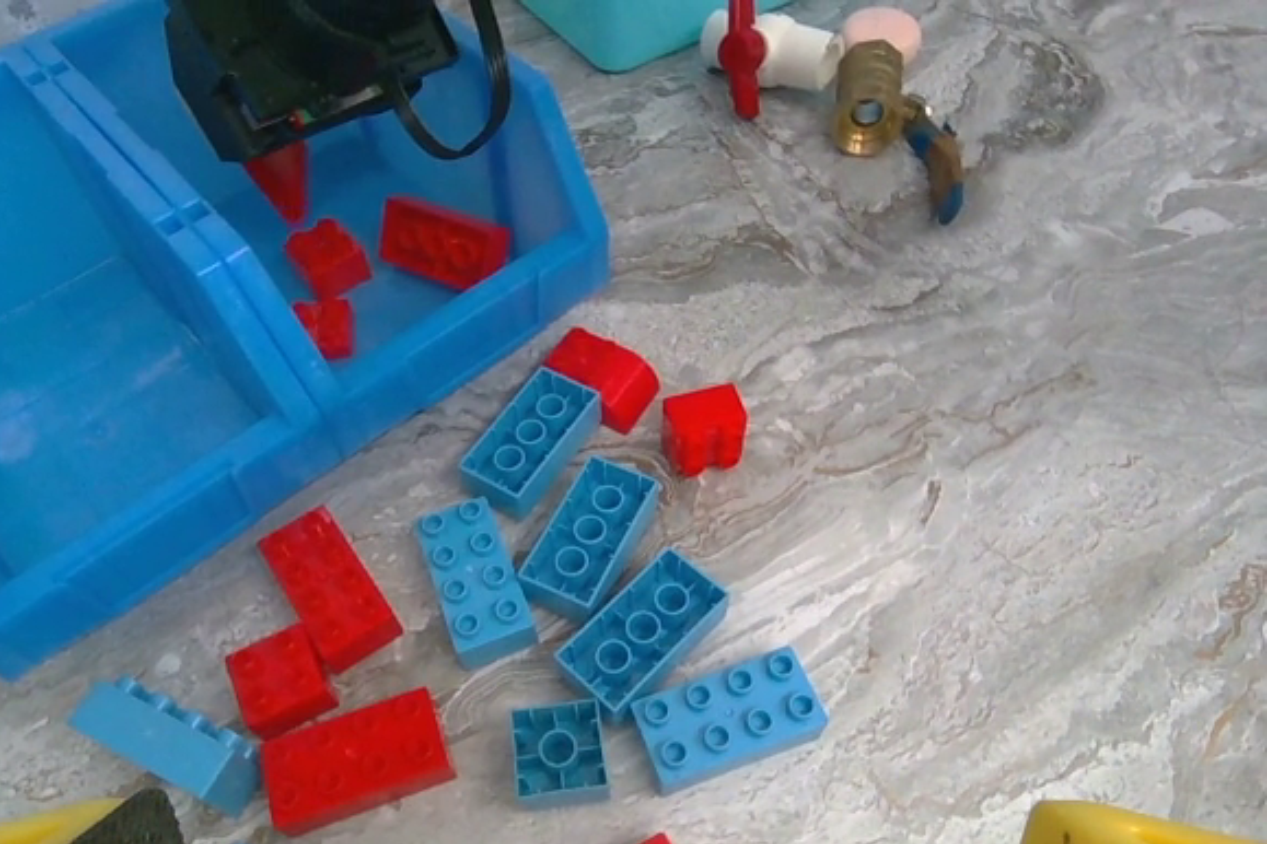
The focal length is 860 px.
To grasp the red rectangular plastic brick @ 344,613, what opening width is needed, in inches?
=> 1.2 in.
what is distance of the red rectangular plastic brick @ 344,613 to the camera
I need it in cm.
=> 33.5 cm.
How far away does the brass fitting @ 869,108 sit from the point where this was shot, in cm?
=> 47.3 cm.
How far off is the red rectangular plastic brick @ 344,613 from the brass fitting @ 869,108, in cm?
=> 39.2 cm.
